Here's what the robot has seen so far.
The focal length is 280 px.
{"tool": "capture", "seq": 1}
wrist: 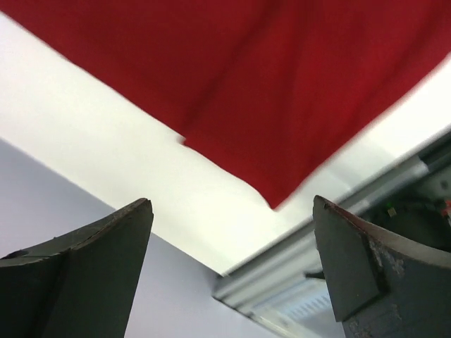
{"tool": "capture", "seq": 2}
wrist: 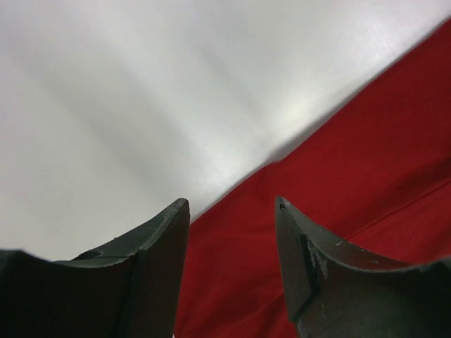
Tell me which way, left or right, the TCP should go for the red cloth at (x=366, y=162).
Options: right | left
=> right
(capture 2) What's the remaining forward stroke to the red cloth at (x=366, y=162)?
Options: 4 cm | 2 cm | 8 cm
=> 8 cm
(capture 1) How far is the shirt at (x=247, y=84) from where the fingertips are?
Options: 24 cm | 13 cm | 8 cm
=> 13 cm
